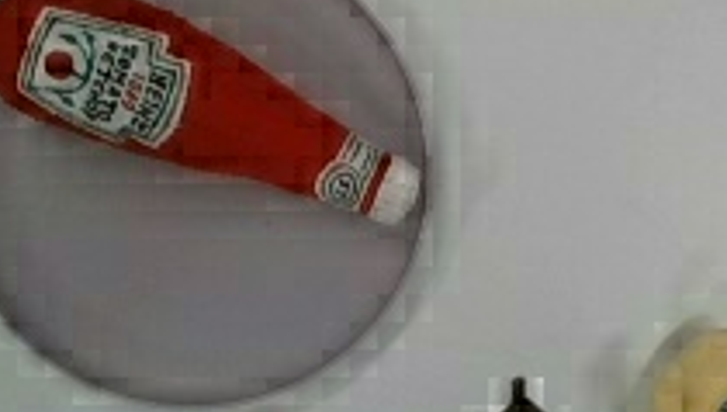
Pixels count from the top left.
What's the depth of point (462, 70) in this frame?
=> I'd say 0.56 meters.
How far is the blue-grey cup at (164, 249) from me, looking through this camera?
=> I don't see any blue-grey cup in this image.
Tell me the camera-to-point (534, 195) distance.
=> Point (534, 195) sits about 0.56 meters away.
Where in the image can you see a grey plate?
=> (88, 302)
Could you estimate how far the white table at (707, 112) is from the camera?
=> I'd estimate 0.55 meters.
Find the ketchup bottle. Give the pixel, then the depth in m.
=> (192, 102), 0.51 meters
